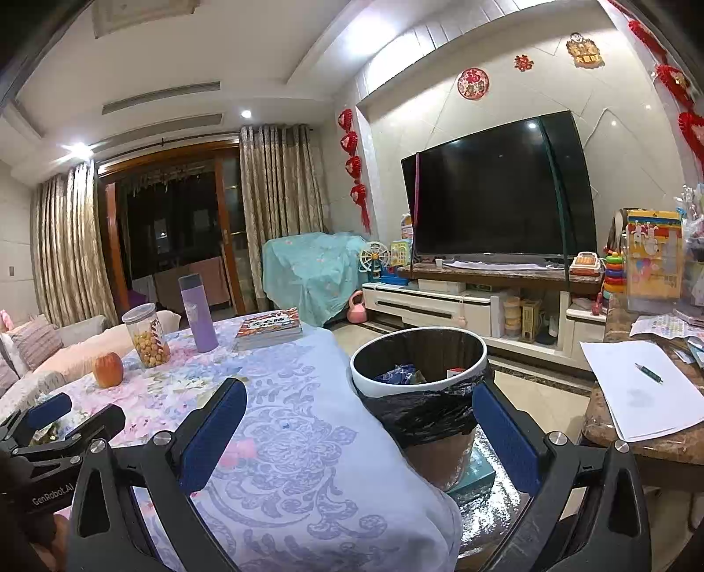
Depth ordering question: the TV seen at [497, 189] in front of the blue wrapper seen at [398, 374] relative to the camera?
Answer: No
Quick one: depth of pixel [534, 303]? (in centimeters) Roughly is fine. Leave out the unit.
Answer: 113
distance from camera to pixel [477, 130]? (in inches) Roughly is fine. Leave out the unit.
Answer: 53
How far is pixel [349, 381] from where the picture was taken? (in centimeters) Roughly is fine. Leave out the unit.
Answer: 38
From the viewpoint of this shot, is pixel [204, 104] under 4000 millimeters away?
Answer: Yes
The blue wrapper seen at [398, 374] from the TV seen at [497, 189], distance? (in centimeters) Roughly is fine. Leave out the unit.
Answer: 124
